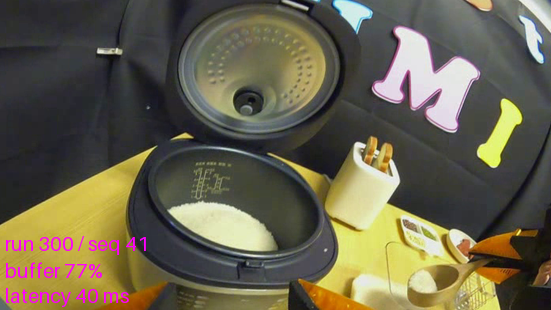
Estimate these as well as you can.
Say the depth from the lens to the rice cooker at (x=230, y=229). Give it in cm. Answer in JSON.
{"result_cm": 33.8}
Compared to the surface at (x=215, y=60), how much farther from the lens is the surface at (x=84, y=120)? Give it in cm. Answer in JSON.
{"result_cm": 42.7}
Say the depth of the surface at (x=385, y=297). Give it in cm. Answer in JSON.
{"result_cm": 35.5}
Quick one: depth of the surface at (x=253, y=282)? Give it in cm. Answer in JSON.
{"result_cm": 17.5}
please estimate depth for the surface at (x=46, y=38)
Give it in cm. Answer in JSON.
{"result_cm": 41.9}
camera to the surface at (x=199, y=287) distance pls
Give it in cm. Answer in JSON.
{"result_cm": 16.4}
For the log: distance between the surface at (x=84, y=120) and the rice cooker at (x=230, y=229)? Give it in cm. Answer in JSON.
{"result_cm": 78.4}
